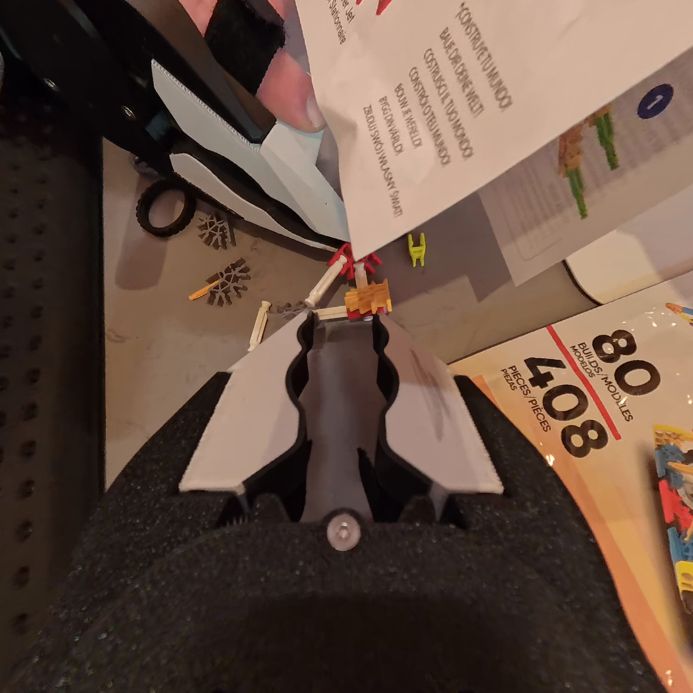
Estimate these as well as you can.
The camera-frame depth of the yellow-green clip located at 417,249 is 17.0cm.
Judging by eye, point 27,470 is 16.6cm from the camera.
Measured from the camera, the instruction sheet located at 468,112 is 5.2cm away.
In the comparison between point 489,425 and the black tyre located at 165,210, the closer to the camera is point 489,425.
